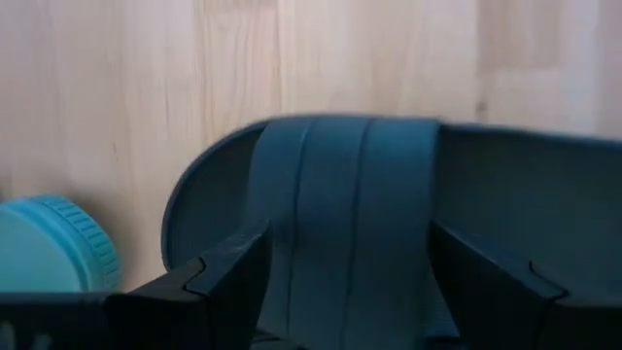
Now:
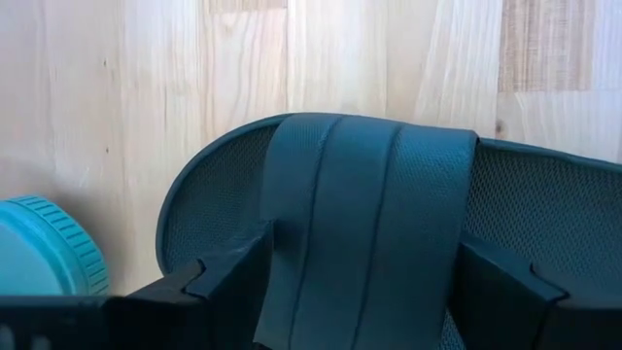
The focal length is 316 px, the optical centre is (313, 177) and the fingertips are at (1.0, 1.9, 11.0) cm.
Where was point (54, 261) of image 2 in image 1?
[71, 252]
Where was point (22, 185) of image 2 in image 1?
[39, 184]
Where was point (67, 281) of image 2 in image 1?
[83, 270]
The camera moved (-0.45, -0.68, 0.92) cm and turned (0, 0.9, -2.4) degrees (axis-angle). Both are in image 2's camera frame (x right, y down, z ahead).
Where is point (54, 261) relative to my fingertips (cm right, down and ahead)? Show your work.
Same point in image 1: (71, 252)
Lens distortion: small
Without the rotation = (71, 252) rotated by (0, -0.9, 2.4) degrees = (60, 242)
Disparity in y = 242 − 261 = -19 px
Pixels from centre = 242 − 177 = 65 px
Depth = (focal length × move down − pixels from centre × move ahead) / disparity = (316 × (-0.68) − 65 × 0.92) / (-19) = (-214.88 − 59.8) / (-19) = -274.68 / (-19) = 14.5 cm
Right of the camera ≈ -12.1 cm
Down from the camera ≈ 3.9 cm
From the fingertips = (right, down, depth) − fingertips = (-12.1, 3.9, 14.5) − (1.0, 1.9, 11.0) = (-13.1, 2.0, 3.5) cm
Would closing now pinch that exact spot? no
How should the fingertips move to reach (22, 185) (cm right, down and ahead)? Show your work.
Same point in image 1: (39, 184)
Lens distortion: small
Without the rotation = (39, 184) rotated by (0, -0.9, 2.4) degrees = (30, 172)
Disparity in y = 172 − 185 = -13 px
Pixels from centre = 172 − 177 = -5 px
Depth = (focal length × move down − pixels from centre × move ahead) / disparity = (316 × (-0.68) − (-5) × 0.92) / (-13) = (-214.88 − (-4.6)) / (-13) = -210.28 / (-13) = 16.2 cm
Right of the camera ≈ -15.1 cm
Down from the camera ≈ 0.4 cm
From the fingertips = (right, down, depth) − fingertips = (-15.1, 0.4, 16.2) − (1.0, 1.9, 11.0) = (-16.1, -1.5, 5.2) cm
Would closing now pinch that exact spot? no
